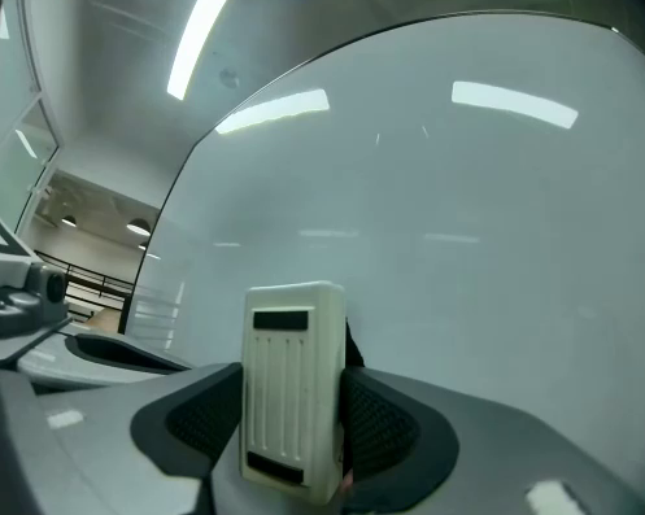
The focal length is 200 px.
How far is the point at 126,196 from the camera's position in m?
1.80

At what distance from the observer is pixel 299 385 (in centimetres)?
8.3

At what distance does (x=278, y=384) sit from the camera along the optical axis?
0.277ft

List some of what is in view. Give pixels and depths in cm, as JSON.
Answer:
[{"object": "eraser", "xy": [292, 383], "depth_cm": 8.4}]

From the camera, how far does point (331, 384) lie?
0.08m

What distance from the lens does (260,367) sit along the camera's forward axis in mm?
88

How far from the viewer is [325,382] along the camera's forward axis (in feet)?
0.27
